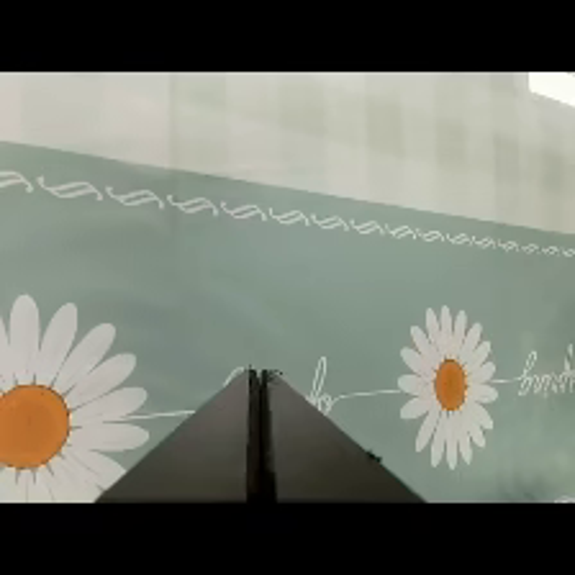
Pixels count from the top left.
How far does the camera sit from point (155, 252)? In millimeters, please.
It's 331 mm away.
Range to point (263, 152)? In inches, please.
It's 15.0 in away.
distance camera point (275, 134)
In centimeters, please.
The camera is 38.9 cm from point (275, 134).
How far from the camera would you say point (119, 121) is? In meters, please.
Somewhere near 0.325 m.
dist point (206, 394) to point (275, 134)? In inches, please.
Looks like 6.6 in.
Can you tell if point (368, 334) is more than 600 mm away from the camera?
nope
